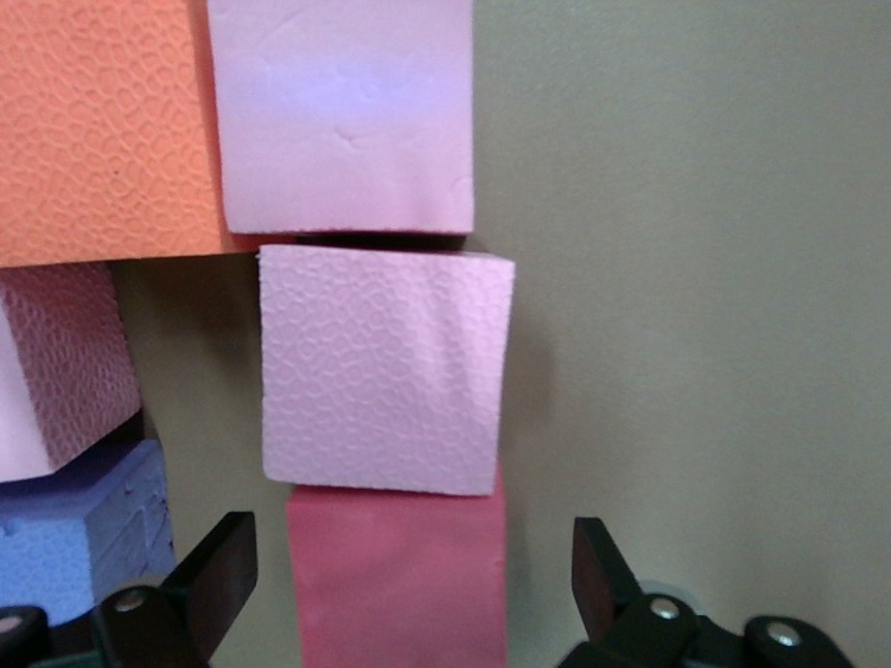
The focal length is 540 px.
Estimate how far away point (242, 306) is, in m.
0.191
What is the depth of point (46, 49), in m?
0.118
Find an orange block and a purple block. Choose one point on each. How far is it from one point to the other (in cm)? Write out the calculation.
Orange block: pixel (109, 152), depth ≈ 12.3 cm
Purple block: pixel (384, 344), depth ≈ 13.0 cm
Offset across the image ≈ 7.7 cm
Depth offset = 13.0 − 12.3 = 0.7 cm
Distance = √(offset across the image² + depth offset²) = √(7.7² + 0.7²) = 7.7 cm
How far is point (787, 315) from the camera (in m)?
0.190
